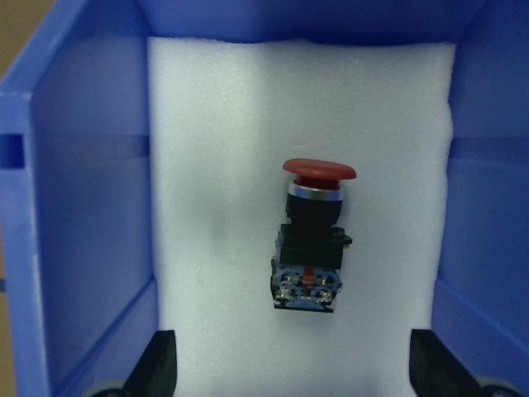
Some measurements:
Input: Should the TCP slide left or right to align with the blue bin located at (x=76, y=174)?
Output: left
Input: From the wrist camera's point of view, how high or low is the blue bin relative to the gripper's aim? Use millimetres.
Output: 69 millimetres up
